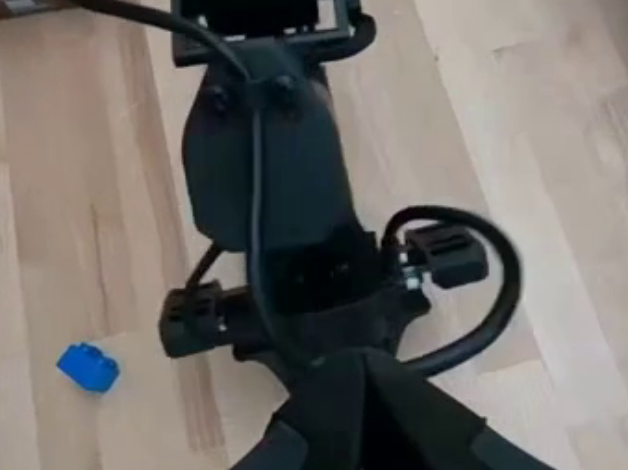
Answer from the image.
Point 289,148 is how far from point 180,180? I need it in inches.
11.6 in.
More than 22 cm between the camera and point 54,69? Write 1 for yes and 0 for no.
1
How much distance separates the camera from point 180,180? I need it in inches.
19.5 in.
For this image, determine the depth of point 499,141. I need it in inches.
18.9 in.
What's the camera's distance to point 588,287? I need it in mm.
436 mm.
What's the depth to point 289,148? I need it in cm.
22.1 cm.
